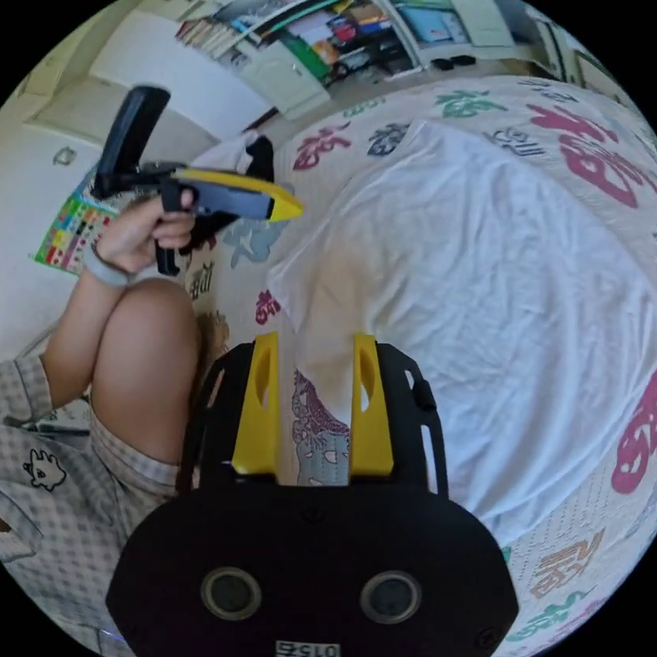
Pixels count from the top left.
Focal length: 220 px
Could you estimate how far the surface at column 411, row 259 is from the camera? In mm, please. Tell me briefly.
The depth of the surface at column 411, row 259 is 207 millimetres.

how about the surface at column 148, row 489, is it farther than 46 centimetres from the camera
No.

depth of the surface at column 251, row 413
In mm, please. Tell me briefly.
In camera coordinates, the surface at column 251, row 413 has a depth of 71 millimetres.

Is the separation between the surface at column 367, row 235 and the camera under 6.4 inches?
No.

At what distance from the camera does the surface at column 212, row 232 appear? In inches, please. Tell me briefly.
The surface at column 212, row 232 sits 17.9 inches from the camera.

